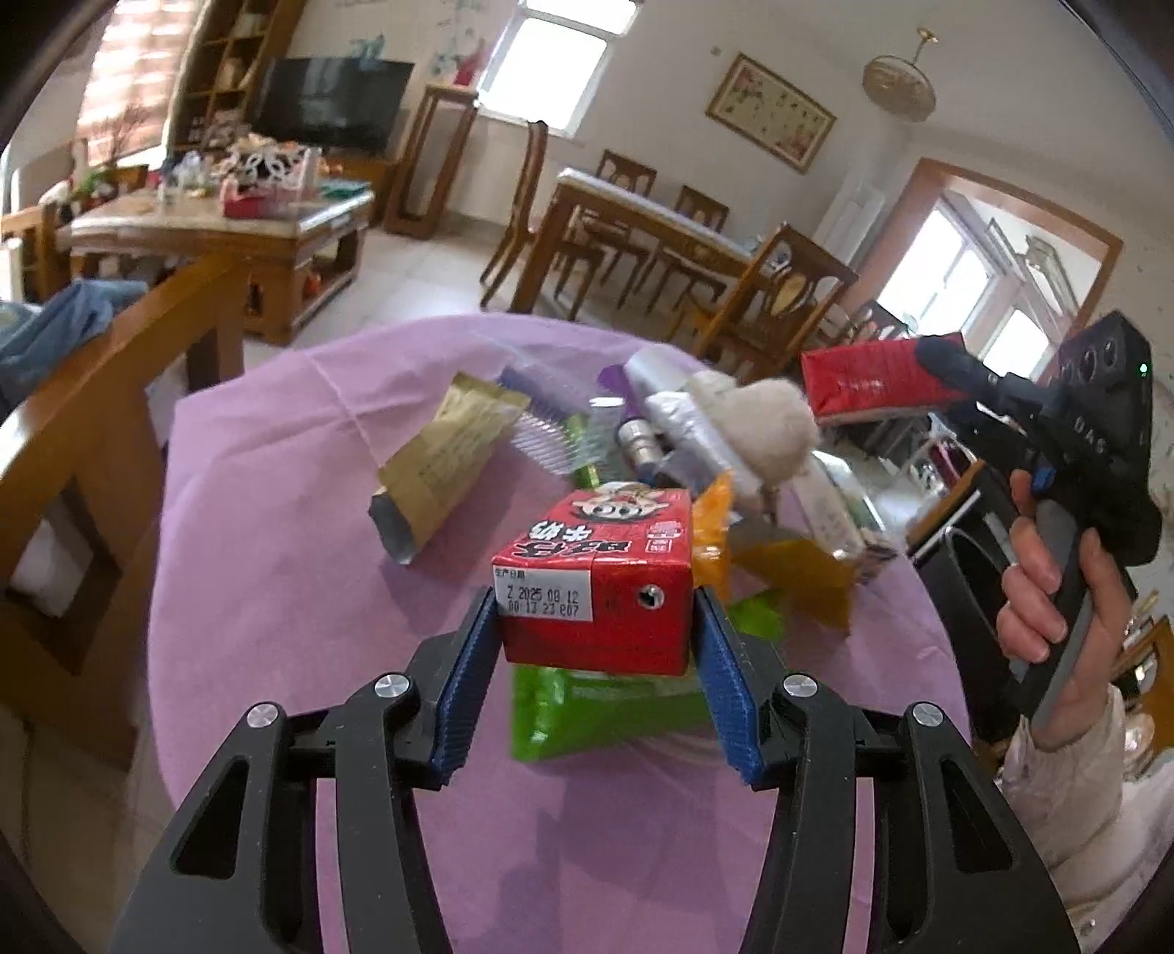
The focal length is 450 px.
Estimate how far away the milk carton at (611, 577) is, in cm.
11.5
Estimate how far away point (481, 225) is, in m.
2.833
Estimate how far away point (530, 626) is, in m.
0.116
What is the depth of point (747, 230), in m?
2.964
